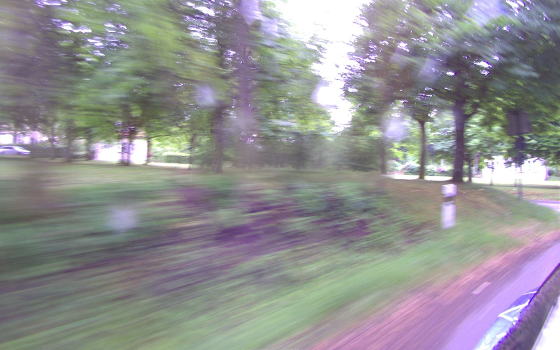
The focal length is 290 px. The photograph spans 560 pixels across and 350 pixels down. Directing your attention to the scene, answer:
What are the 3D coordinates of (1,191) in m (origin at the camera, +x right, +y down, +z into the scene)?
(-3.34, 0.23, 3.52)

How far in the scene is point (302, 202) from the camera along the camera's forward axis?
643 centimetres

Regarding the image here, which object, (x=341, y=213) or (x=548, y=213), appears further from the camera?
(x=548, y=213)

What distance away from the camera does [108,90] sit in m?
5.77

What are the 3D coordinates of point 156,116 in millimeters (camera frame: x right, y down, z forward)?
(-11256, -4961, 27213)

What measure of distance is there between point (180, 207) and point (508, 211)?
390 inches

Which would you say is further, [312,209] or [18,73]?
[312,209]

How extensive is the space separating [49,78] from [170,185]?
268 centimetres

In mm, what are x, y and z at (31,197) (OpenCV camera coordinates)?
(-3063, 306, 3621)

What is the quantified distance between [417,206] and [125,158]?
51.6 m

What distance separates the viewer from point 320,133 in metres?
27.3

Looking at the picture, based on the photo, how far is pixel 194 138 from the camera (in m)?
32.1

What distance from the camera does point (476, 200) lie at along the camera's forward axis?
9659 millimetres

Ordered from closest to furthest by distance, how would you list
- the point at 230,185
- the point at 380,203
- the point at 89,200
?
the point at 89,200
the point at 230,185
the point at 380,203

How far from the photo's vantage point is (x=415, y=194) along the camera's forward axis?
29.9 ft

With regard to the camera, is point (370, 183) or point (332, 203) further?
point (370, 183)

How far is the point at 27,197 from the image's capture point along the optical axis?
361cm

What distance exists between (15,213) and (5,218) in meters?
0.10

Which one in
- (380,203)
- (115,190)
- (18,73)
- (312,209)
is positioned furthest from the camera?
(380,203)

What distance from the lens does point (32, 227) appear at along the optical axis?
10.9 feet

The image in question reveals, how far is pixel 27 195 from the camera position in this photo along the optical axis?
361 cm

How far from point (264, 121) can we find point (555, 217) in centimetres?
2525

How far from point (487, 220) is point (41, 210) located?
31.6ft
